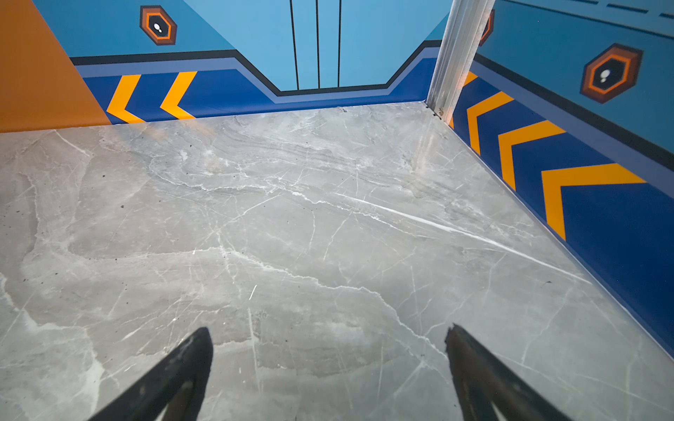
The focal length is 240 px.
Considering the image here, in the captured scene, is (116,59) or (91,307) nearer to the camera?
(91,307)

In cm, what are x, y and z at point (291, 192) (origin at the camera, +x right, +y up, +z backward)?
(-4.3, 1.1, -26.7)

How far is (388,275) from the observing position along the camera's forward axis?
200 mm

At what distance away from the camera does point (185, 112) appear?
1.355ft

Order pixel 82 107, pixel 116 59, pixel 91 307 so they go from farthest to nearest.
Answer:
1. pixel 82 107
2. pixel 116 59
3. pixel 91 307

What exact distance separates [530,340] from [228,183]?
0.305 m

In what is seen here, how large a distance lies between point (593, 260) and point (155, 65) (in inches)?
24.33

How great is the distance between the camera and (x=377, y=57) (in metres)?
0.404

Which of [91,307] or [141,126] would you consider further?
[141,126]

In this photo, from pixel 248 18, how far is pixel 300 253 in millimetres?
333

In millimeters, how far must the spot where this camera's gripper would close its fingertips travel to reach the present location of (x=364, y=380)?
83

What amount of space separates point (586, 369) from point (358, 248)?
0.549ft

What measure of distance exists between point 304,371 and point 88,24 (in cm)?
48.0

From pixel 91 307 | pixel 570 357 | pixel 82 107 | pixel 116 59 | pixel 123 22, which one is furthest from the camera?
pixel 82 107

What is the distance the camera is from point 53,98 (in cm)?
36.8

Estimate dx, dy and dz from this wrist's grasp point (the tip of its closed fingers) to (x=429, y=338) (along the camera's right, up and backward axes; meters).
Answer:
(0.072, -0.039, -0.073)

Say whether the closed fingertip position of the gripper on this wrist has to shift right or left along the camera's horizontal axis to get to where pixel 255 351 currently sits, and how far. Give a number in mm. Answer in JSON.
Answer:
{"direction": "left", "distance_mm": 50}

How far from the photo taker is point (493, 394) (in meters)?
0.068

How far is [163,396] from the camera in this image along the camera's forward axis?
0.068 meters

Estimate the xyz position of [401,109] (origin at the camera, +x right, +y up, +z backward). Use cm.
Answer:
(12.3, 15.0, -40.3)

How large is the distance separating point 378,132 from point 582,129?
0.223 m

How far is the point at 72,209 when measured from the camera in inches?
9.83

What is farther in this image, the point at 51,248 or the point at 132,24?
the point at 132,24

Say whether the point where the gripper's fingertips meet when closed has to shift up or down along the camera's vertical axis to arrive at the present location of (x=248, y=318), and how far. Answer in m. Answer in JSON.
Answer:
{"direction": "down", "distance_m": 0.030}

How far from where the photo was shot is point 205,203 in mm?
255

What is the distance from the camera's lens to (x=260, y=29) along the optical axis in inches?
13.93

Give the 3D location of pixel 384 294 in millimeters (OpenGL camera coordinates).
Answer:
(44, -69, -189)
